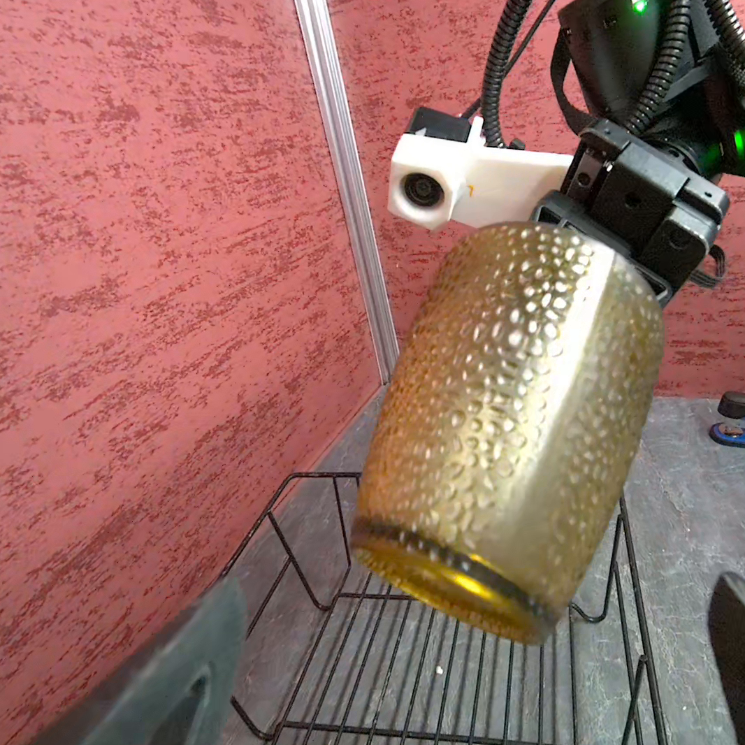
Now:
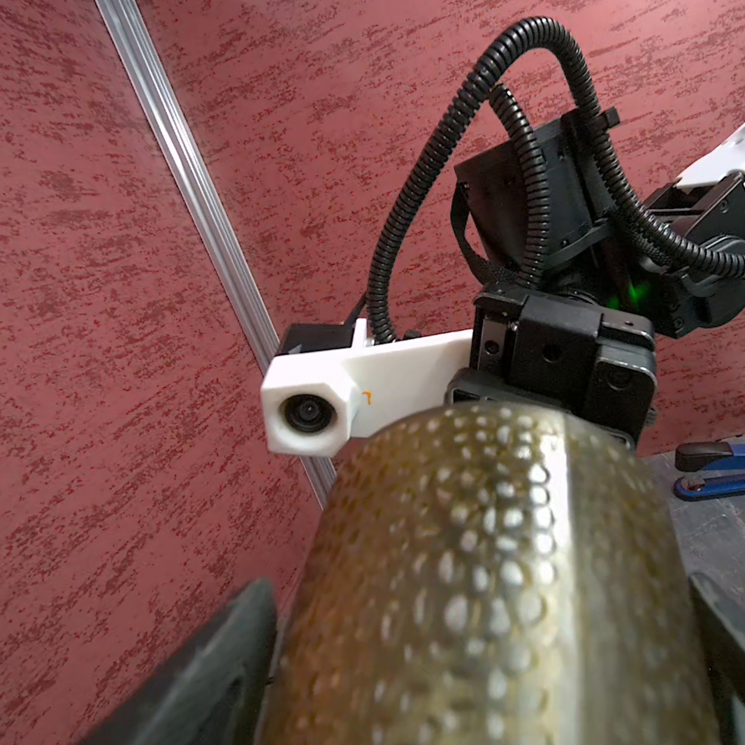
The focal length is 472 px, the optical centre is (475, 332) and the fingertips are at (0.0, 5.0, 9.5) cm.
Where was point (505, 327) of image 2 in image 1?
[600, 165]
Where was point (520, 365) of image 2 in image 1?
[603, 202]
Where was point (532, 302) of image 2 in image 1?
[630, 150]
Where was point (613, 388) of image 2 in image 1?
[671, 245]
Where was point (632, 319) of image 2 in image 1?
[712, 191]
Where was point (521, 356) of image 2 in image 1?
[606, 195]
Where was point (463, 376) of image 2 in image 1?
[552, 197]
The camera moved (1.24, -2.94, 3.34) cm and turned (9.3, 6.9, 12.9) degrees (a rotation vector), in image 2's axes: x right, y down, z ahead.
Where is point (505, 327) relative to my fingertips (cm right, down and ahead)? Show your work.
In image 1: (600, 165)
Lens distortion: small, but non-square pixels can throw off triangulation
Depth: about 16.9 cm
Right of the camera = (x - centre x) * depth / focal length = (505 - 475) * 16.9 / 472 = 1.1 cm
Down from the camera = (y - centre y) * depth / focal length = (327 - 332) * 16.9 / 472 = -0.2 cm
Offset = (right, down, depth) - fingertips = (1.1, -0.2, 16.9) - (0.0, 5.0, 9.5) = (1.1, -5.2, 7.4) cm
Would closing now pinch that exact spot? no
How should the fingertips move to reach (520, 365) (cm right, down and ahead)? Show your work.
In image 1: (603, 202)
Lens distortion: small, but non-square pixels can throw off triangulation
Depth: about 16.6 cm
Right of the camera = (x - centre x) * depth / focal length = (520 - 475) * 16.6 / 472 = 1.6 cm
Down from the camera = (y - centre y) * depth / focal length = (365 - 332) * 16.6 / 472 = 1.2 cm
Offset = (right, down, depth) - fingertips = (1.6, 1.2, 16.6) - (0.0, 5.0, 9.5) = (1.6, -3.8, 7.1) cm
Would closing now pinch that exact spot? no
